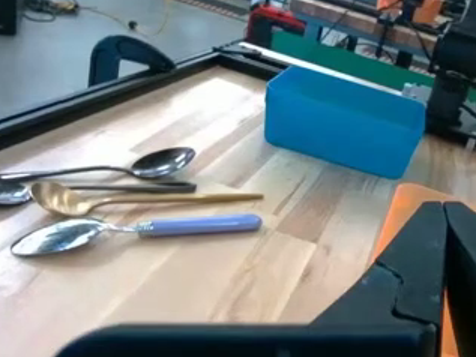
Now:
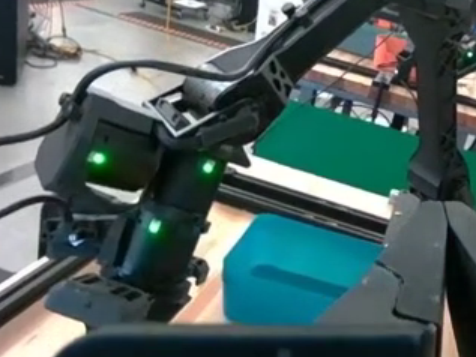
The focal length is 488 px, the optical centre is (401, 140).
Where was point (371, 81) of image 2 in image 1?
[376, 19]
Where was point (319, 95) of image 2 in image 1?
[324, 32]
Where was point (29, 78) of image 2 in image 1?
[27, 30]
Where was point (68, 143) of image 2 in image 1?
moved
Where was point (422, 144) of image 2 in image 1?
moved
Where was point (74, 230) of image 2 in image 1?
moved
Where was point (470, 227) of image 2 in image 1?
on the gripper
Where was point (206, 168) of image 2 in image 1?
moved
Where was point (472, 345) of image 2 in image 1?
on the gripper
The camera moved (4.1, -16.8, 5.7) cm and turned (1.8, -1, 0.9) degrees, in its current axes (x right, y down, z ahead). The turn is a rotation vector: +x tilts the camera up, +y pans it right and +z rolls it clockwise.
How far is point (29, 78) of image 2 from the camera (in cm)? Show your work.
In image 1: (27, 30)
Lens distortion: too large to triangulate
Estimated depth ≈ 313.3 cm
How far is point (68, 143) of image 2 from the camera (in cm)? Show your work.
In image 1: it moved, so can't triangulate
Estimated depth ≈ 34.0 cm
